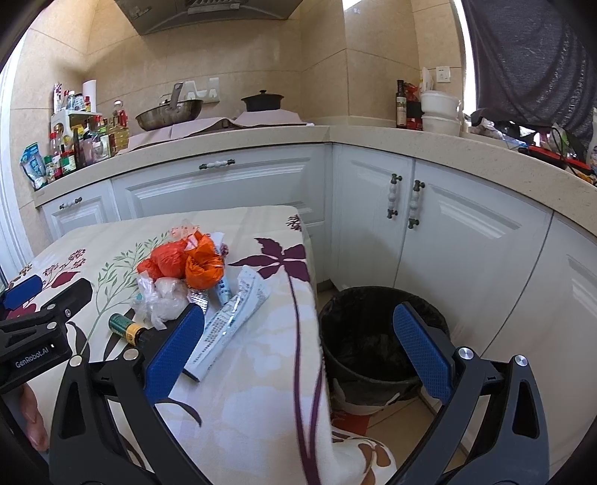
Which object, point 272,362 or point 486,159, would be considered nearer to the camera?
point 272,362

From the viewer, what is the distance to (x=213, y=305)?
0.238 metres

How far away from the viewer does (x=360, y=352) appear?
51.7cm

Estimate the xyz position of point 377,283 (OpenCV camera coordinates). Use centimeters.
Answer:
(26.0, 14.3, 72.6)

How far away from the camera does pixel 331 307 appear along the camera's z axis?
48.2 centimetres

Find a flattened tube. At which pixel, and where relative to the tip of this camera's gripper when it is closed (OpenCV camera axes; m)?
[231,317], offset (-0.060, 0.031, 0.058)

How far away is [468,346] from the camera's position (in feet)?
1.254

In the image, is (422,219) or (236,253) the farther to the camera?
(422,219)

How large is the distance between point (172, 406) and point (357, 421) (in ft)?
2.011

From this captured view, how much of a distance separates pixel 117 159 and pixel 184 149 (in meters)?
0.245

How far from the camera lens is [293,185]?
83.6 centimetres

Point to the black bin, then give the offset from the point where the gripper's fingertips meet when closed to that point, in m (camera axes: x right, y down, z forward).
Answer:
(373, 343), offset (0.188, 0.226, 0.394)

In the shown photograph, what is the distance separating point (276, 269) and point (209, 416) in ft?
0.647

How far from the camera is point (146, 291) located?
20.0 centimetres

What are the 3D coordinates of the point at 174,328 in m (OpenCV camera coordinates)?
(-0.054, 0.038, 0.083)

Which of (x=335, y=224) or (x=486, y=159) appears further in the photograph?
(x=335, y=224)

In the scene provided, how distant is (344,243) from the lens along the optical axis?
35.35 inches

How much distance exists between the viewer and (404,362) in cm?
46.1

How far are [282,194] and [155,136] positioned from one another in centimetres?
56.3
